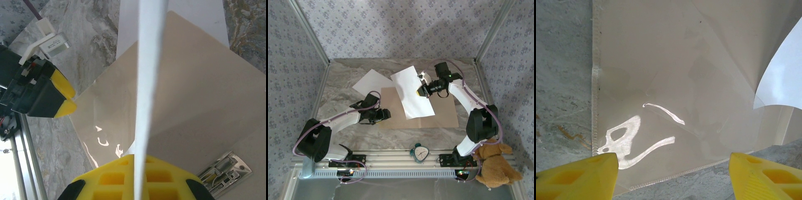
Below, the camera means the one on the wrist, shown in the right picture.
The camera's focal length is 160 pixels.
Alignment to the folder near (673, 83), two components please: lateral and vertical. I need it in centimetres.
Left: 0.0 centimetres / up: 2.9 centimetres.
how much further does the gripper need to advance to be level with the folder near (673, 83)
I need it in centimetres.
Around 4.9 centimetres.
